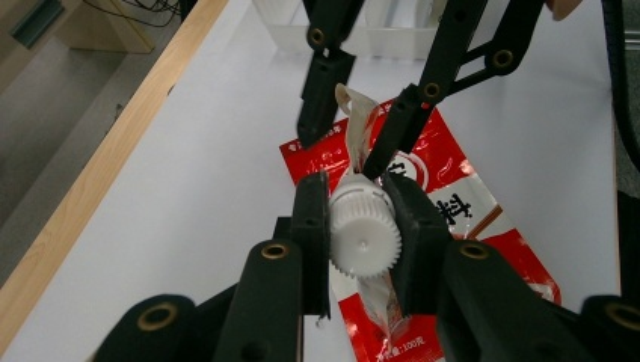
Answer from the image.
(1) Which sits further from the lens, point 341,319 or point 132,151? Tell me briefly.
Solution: Probably point 132,151.
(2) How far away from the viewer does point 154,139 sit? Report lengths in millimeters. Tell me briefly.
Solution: It's roughly 409 mm from the lens.
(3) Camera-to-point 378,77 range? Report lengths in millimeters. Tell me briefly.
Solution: That's 374 mm.
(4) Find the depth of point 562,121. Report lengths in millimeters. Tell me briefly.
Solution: It's about 300 mm away.
